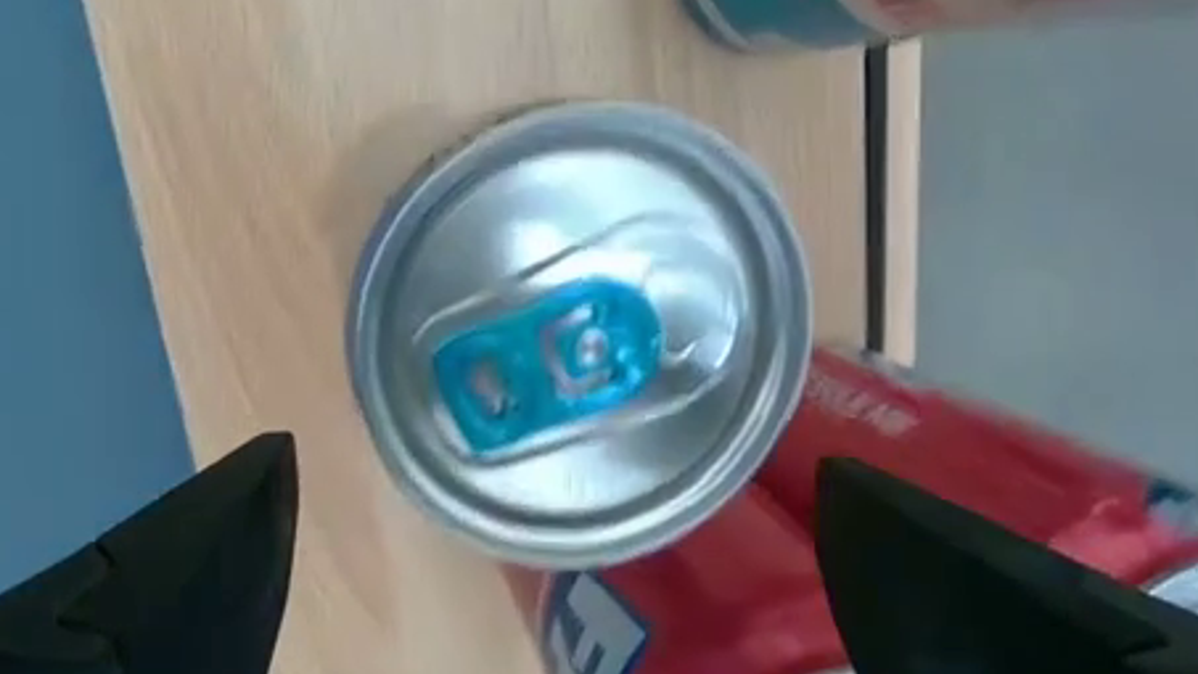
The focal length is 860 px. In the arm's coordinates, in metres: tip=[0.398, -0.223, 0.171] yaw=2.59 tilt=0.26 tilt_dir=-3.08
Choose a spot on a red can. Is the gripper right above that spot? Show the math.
Red can: pixel (691, 640)
Where the gripper would land: (483, 385)
Offset right in the image ~ 0.028 m
Offset up in the image ~ -0.037 m
Image right, in the arm's axes = (cos(yaw), sin(yaw)) = (cos(2.59), sin(2.59)) = (-0.852, 0.524)
Image up, in the arm's axes = (-sin(yaw), cos(yaw)) = (-0.524, -0.852)
Move = offset right * image right + offset up * image up = 0.028 * (-0.852, 0.524) + (-0.037) * (-0.524, -0.852) = (-0.004, 0.046) m
Target = tip + move = (0.398, -0.223) + (-0.004, 0.046) = (0.394, -0.177) m
Distance to move = sqrt((-0.004)**2 + 0.046**2) = 0.046 m
Lined up (within 0.02 m)? 0.046 >= 0.02, so no
